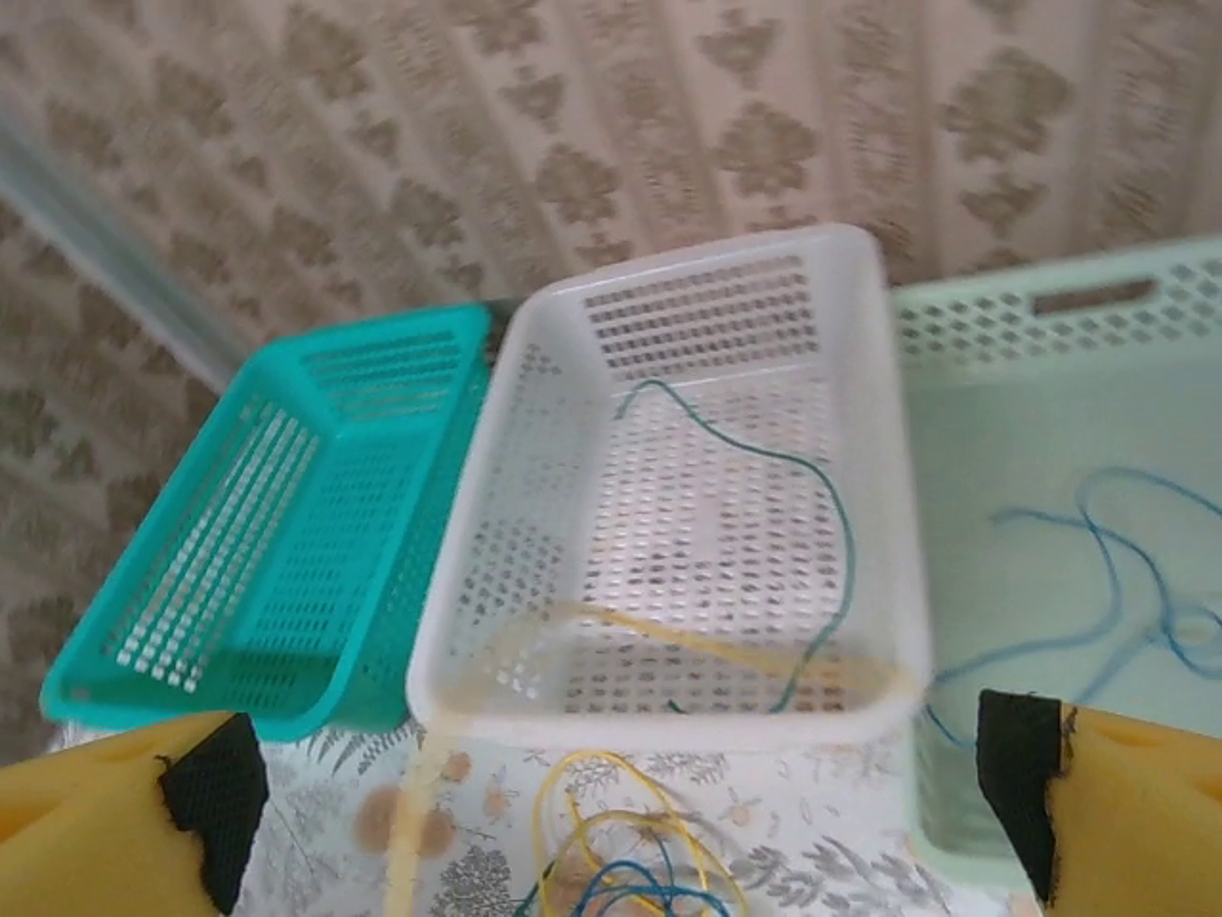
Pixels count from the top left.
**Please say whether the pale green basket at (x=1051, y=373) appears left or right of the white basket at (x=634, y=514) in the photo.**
right

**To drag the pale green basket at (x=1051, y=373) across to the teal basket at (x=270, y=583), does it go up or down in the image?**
down

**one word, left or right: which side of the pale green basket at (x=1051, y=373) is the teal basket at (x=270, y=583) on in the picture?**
left

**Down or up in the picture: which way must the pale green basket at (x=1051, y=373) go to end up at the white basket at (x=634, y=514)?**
down

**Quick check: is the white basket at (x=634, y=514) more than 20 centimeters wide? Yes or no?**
yes

